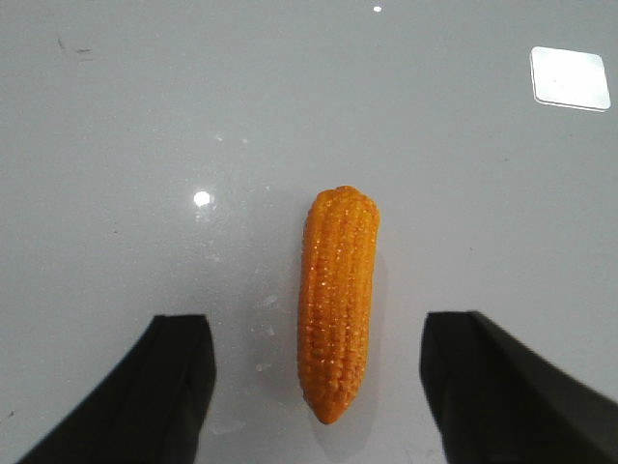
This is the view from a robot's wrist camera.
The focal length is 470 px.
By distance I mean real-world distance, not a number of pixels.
As the crow flies, pixel (491, 33) to pixel (529, 36) is three centimetres.
The distance from the camera to pixel (42, 417) is twenty-six centimetres.
The scene depth at pixel (411, 37) is forty-two centimetres.
The distance between the camera and pixel (529, 36) comes out to forty-three centimetres.
Of pixel (497, 329) and pixel (82, 250), the more remote from the camera is pixel (82, 250).
From the lens, pixel (491, 33) is about forty-three centimetres away.
The Euclidean distance from pixel (82, 250) to pixel (497, 329) measures twenty-eight centimetres.
